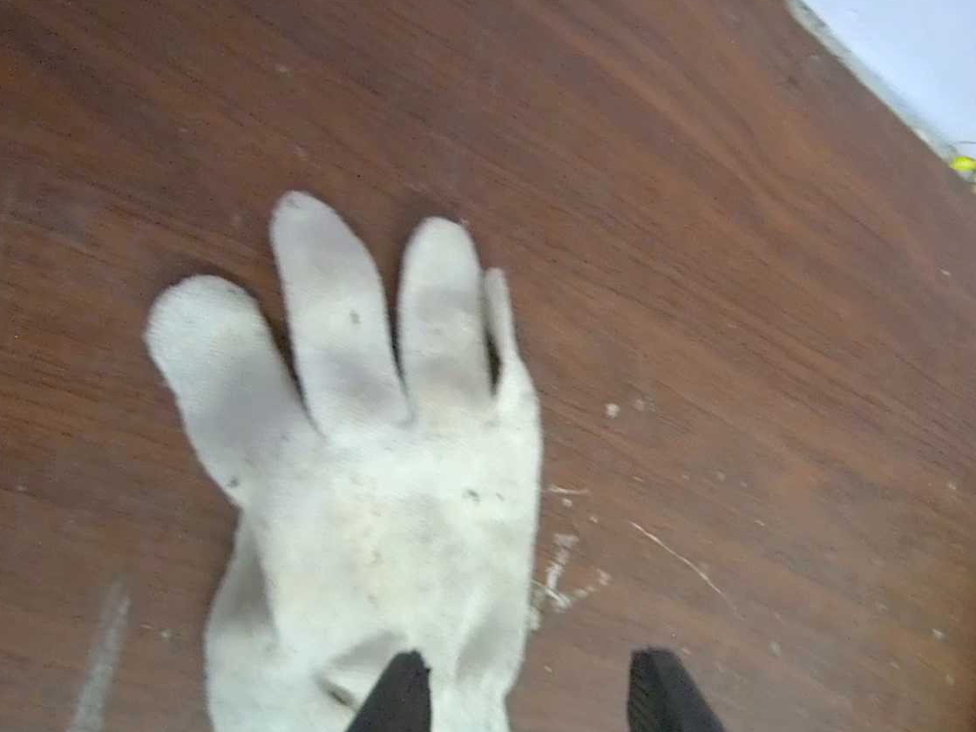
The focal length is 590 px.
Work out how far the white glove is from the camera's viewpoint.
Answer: Around 7.2 inches
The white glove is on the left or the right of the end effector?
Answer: Left
